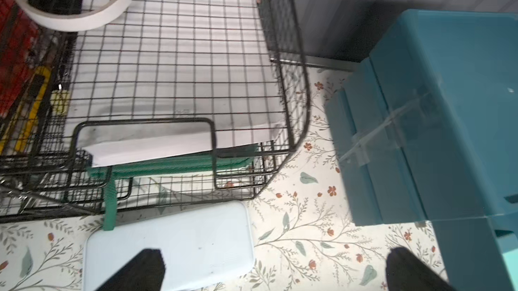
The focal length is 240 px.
1. Would a move to the left bring the gripper in line with the pale blue tin near (x=171, y=247)? Answer yes or no.
Yes
2. State the up/down offset of the tape roll near (x=70, y=19) from the gripper's pointing line in the tool frame. (Unit: inches) Roughly is fine. Use signs: + is down.
-3
3. Which way is the tape roll near (x=70, y=19), left or right of the gripper jaws?
left
4. How far must the end effector move forward until its tips are level with the pale blue tin near (x=171, y=247), in inches? Roughly is fine.
6
